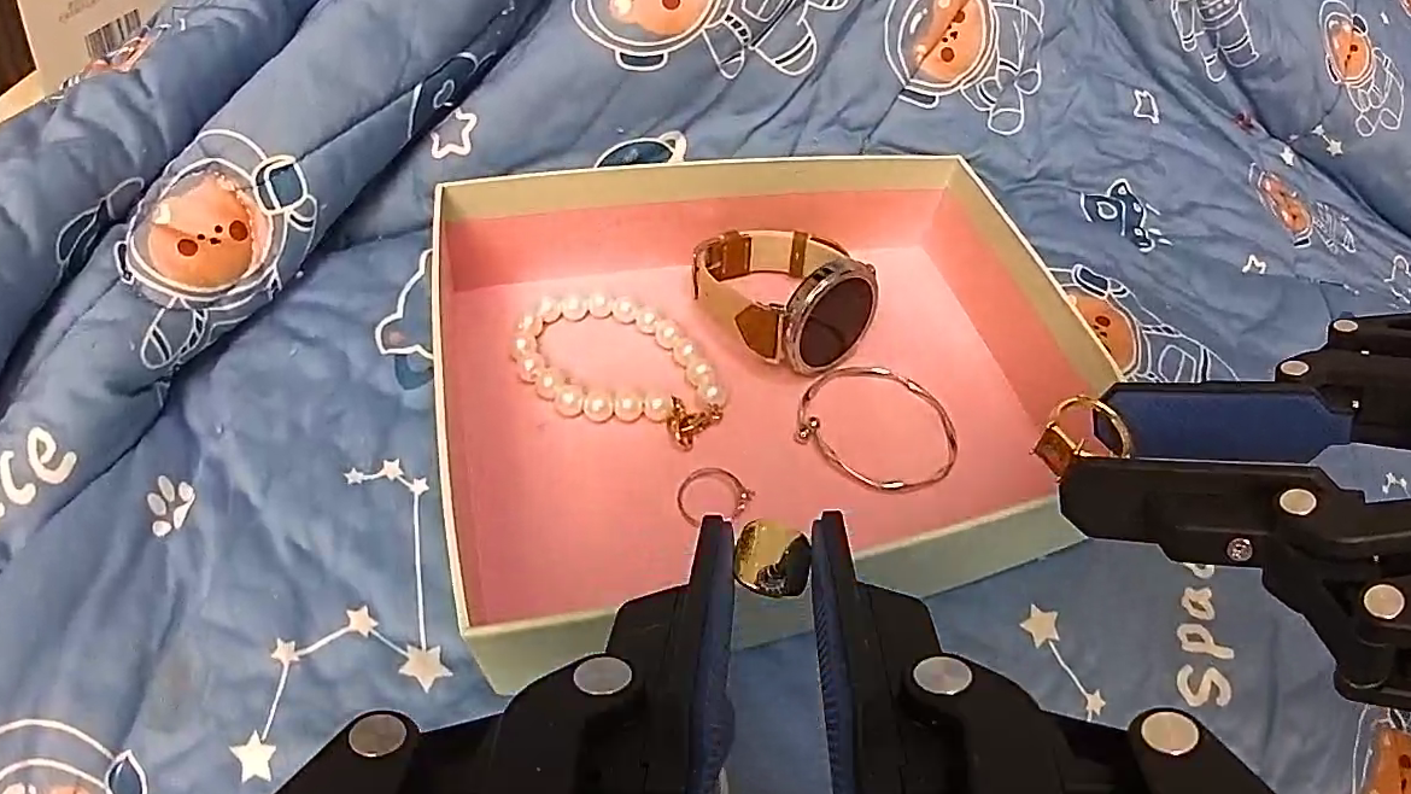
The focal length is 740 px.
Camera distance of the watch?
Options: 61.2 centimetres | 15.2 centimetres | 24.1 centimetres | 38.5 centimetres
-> 24.1 centimetres
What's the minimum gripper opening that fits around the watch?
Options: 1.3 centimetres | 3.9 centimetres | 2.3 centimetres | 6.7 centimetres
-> 6.7 centimetres
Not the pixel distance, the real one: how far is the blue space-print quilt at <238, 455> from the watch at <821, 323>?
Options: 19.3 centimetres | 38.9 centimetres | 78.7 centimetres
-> 19.3 centimetres
